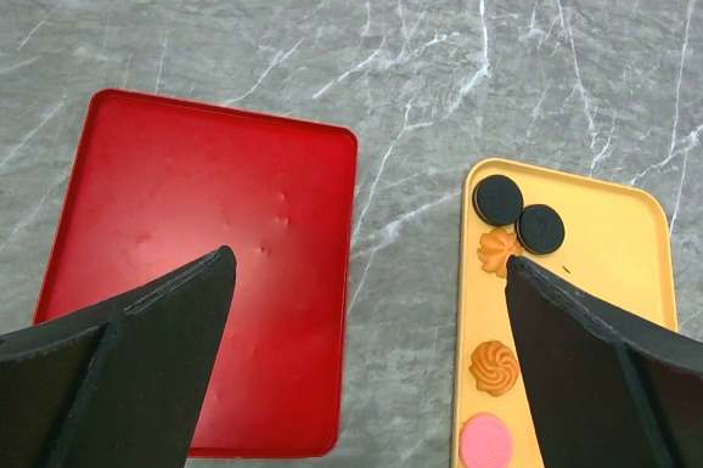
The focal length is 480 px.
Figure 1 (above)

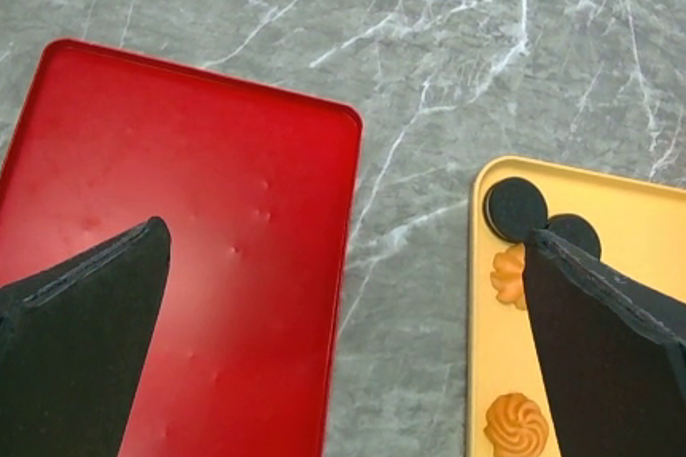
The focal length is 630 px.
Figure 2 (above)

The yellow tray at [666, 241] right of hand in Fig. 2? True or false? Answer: True
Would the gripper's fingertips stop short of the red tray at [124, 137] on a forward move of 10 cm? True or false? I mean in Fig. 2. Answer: True
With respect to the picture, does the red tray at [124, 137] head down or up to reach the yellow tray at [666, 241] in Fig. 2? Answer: Down
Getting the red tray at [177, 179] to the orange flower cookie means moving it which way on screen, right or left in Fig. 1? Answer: Right
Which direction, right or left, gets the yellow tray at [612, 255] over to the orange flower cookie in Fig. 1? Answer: Left
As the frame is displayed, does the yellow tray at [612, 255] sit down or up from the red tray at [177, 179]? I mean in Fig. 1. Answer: Down
